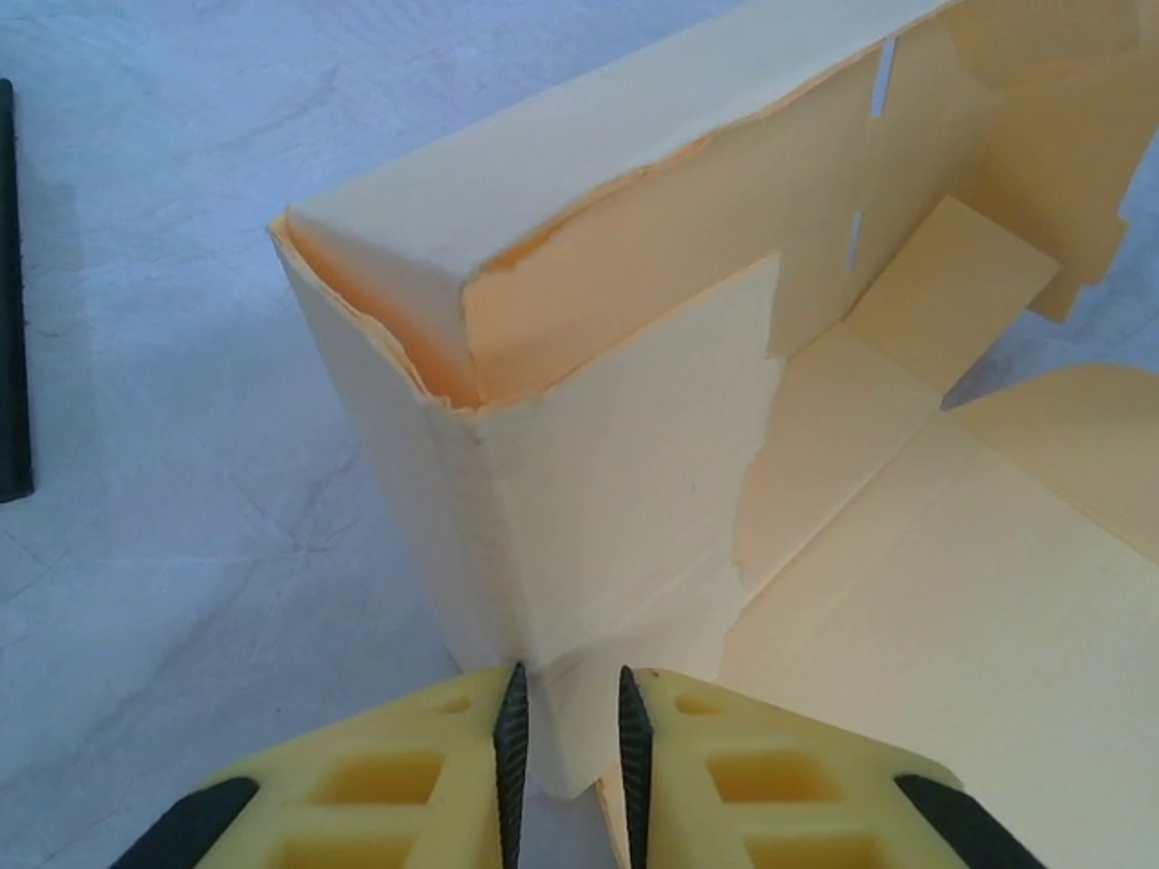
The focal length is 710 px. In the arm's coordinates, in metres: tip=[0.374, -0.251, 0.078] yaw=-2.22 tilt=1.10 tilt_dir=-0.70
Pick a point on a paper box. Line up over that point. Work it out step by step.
Paper box: at (613, 520)
Going straight down, the gripper lands at: (569, 724)
Error right in the image ≈ 0.003 m
Error up in the image ≈ 0.015 m
Image right, in the arm's axes = (cos(yaw), sin(yaw)) = (cos(-2.22), sin(-2.22)) = (-0.605, -0.797)
Image up, in the arm's axes = (-sin(yaw), cos(yaw)) = (0.797, -0.605)
Move = error right × image right + error up × image up = 0.003 × (-0.605, -0.797) + 0.015 × (0.797, -0.605) = (0.010, -0.011) m
Goal = tip + move = (0.374, -0.251) + (0.010, -0.011) = (0.384, -0.262) m
Distance to move = √(0.010² + (-0.011)²) = 0.015 m
Already lined up (within 0.02 m)? 0.015 < 0.02, so yes
